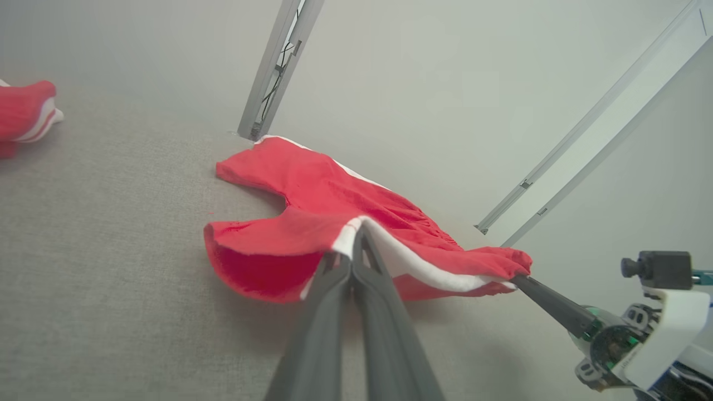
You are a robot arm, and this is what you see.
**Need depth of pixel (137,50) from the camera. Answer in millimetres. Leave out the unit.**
527

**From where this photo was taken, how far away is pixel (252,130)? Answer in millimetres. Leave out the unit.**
703

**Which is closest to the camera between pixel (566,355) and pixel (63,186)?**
pixel (63,186)

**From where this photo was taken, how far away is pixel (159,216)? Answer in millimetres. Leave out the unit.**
217

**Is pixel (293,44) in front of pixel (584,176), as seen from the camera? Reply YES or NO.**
YES

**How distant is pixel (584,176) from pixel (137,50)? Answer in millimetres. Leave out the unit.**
1295

